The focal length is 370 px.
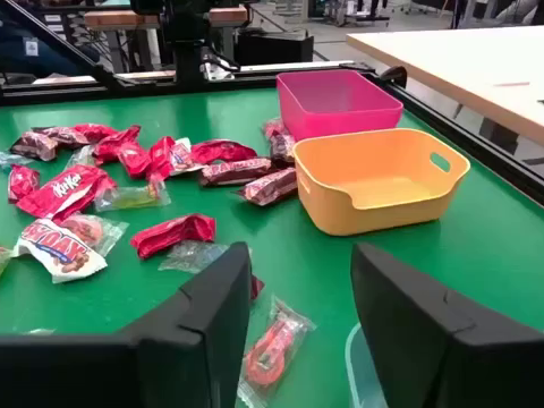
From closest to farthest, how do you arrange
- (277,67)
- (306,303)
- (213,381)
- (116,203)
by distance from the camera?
(213,381) → (306,303) → (116,203) → (277,67)

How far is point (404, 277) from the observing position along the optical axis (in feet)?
0.264

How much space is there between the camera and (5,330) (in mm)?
257

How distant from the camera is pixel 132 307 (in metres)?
0.275

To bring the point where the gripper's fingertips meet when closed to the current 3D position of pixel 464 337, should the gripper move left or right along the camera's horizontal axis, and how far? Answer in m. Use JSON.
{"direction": "right", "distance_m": 0.022}

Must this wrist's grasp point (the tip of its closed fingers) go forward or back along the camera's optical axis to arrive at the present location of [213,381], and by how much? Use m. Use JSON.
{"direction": "back", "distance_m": 0.047}

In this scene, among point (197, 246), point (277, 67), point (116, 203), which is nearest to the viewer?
point (197, 246)

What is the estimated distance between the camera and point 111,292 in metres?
0.287

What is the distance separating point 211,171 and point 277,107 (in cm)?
27.7

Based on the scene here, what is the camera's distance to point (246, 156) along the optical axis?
1.483 ft

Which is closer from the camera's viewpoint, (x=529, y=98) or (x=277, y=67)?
(x=529, y=98)

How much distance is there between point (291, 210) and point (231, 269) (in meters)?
0.297

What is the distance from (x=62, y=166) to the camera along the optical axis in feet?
1.511

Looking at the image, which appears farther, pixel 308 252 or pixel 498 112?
pixel 498 112

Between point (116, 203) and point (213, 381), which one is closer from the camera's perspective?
point (213, 381)

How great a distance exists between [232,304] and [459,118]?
71.2cm

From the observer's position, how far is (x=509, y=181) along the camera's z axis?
0.431 metres

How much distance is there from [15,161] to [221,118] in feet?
0.967

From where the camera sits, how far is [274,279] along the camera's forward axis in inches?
11.81

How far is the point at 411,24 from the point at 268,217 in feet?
11.550

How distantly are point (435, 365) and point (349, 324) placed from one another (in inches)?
8.22

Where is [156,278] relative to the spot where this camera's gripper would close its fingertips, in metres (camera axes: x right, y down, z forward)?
(-0.103, 0.043, 0.191)

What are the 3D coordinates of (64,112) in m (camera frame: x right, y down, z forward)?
(-0.362, -0.159, 0.626)

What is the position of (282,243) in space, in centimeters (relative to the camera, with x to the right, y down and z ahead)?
(1.0, 3.6, 33.8)

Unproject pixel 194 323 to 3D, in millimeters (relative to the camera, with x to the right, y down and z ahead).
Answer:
(-13, 20, 61)

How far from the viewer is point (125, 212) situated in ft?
1.235

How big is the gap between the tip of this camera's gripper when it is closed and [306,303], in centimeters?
18.1
